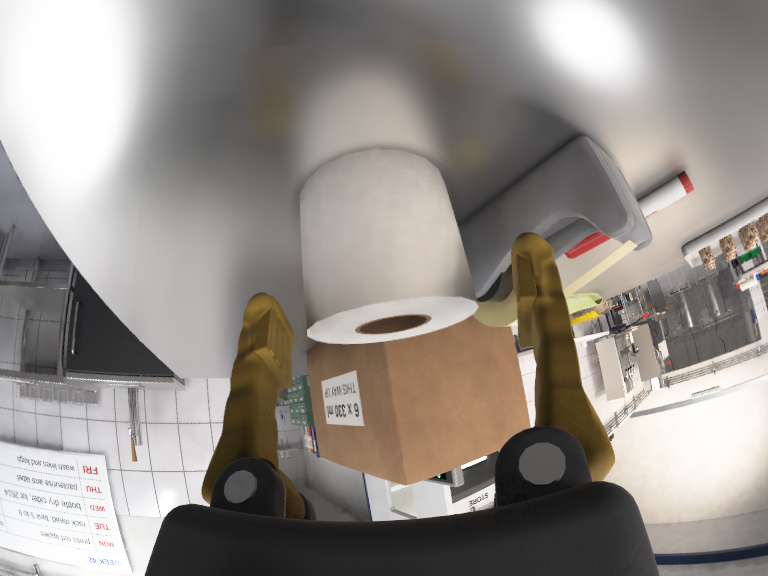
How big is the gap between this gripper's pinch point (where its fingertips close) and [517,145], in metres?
0.10

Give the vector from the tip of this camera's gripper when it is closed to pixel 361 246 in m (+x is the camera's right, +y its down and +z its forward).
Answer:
(-0.013, -0.016, -0.019)

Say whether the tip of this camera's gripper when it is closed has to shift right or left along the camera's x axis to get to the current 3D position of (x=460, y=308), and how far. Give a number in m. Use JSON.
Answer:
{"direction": "right", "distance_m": 0.029}

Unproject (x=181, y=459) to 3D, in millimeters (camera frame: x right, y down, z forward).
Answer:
(-1262, 1069, 1502)

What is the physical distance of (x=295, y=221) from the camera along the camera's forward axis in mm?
176

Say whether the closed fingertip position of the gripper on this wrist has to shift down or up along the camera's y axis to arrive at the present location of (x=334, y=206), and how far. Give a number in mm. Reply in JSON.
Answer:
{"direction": "up", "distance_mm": 34}

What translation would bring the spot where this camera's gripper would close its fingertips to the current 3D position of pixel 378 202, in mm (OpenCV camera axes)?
(-6, -35, -13)

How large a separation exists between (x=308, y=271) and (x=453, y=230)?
0.214 feet

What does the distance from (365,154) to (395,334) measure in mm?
92

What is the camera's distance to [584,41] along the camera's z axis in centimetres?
7.8

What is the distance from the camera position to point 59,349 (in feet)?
3.20

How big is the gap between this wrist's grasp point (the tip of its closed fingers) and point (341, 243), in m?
0.03

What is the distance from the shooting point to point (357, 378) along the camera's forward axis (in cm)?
37.9

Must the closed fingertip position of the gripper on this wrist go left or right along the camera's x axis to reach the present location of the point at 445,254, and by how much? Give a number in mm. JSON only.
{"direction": "right", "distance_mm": 20}

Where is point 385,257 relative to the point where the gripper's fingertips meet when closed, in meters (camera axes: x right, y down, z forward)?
(-0.004, -0.012, -0.021)

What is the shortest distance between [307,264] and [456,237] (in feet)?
0.22

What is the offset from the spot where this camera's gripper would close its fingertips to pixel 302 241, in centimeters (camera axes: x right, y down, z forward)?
(-4.2, -2.2, 0.7)

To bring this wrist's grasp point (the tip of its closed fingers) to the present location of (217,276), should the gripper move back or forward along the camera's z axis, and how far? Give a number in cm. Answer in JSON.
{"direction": "forward", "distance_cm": 8.8}

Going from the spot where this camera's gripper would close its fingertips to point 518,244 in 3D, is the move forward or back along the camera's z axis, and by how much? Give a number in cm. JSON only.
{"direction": "back", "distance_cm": 2.4}

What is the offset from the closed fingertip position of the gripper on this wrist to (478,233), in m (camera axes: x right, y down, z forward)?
(0.055, -0.035, 0.057)
